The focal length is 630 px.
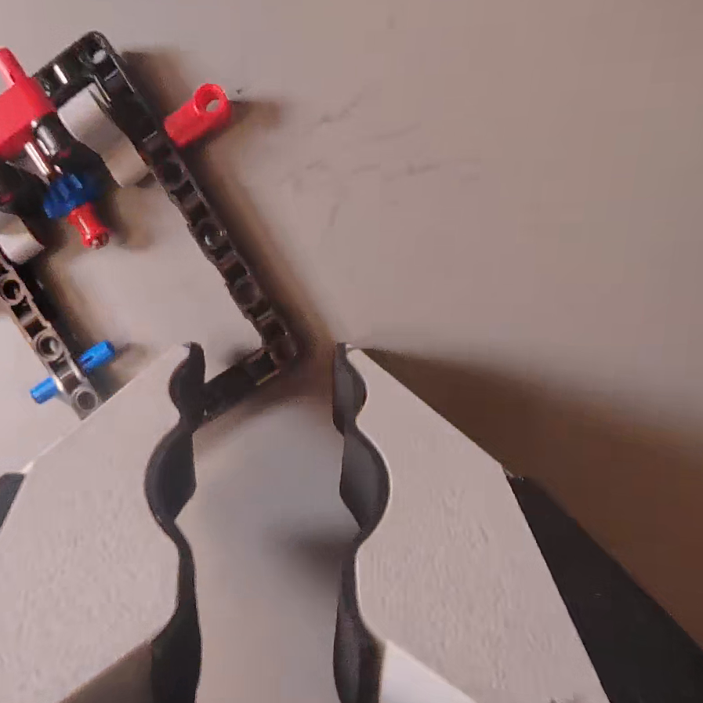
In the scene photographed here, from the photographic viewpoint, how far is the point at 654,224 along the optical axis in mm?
160

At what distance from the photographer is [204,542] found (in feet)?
0.518

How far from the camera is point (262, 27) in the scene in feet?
0.511

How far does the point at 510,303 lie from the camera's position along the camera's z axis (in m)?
0.159

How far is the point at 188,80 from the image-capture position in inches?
6.12

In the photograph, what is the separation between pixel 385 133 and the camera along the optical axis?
6.19 inches
